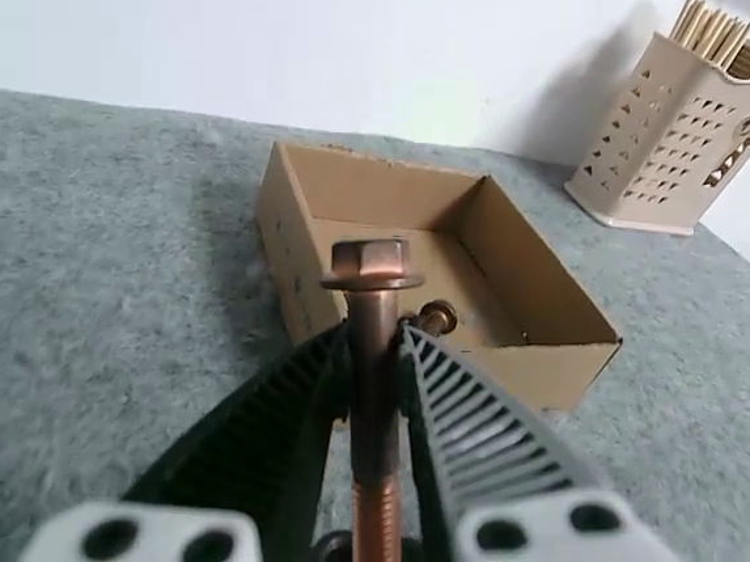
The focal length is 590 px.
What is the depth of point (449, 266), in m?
0.389
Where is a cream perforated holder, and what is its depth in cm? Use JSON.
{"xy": [687, 119], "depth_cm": 48.1}
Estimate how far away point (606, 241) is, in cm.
51.3
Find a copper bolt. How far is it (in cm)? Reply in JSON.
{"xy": [368, 267], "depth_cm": 10.8}
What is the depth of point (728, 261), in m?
0.581
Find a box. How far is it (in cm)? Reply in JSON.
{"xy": [530, 326], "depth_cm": 35.2}
